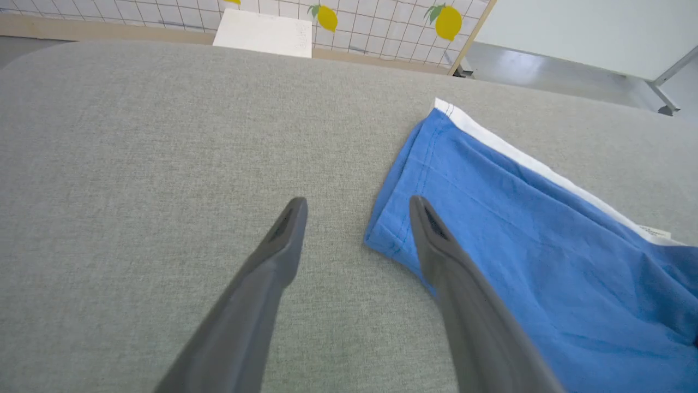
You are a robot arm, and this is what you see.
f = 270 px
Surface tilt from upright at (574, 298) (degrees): 84
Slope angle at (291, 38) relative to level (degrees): 1
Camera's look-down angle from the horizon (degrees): 59
